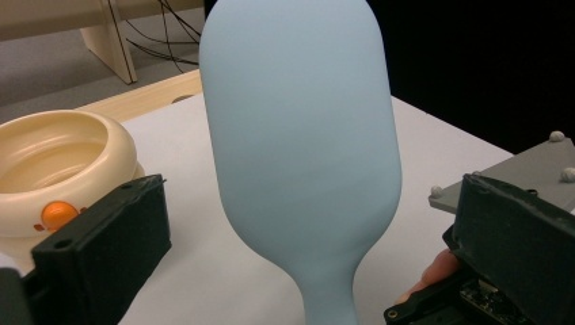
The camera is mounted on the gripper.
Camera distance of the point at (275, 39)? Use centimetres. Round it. I'd estimate 10 cm.
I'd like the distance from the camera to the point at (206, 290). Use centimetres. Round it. The camera is 23 cm from the point at (206, 290).
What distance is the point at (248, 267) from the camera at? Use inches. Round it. Depth: 10 in.
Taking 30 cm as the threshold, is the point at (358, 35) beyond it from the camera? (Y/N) N
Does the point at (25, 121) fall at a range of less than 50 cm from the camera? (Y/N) Y
